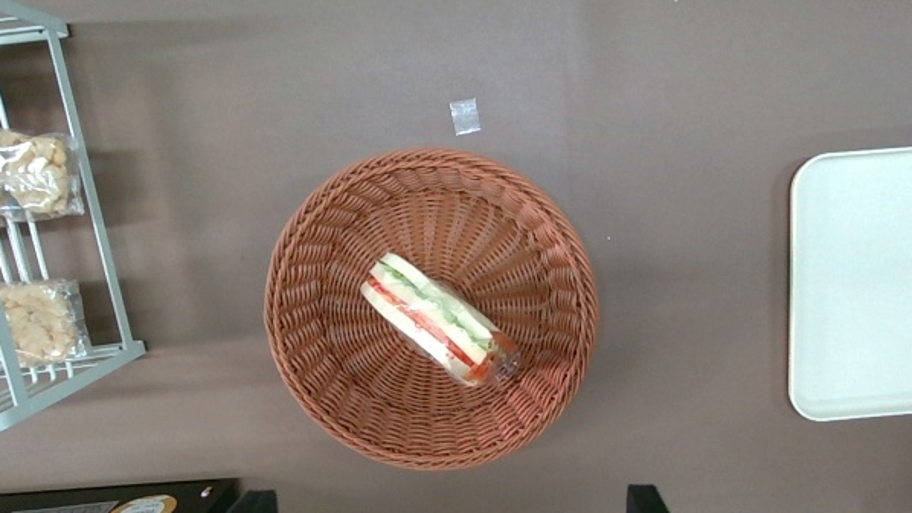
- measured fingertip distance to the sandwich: 12.6 inches.
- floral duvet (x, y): Not in the image.
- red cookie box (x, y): Not visible.
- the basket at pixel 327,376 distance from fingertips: 16.9 inches.
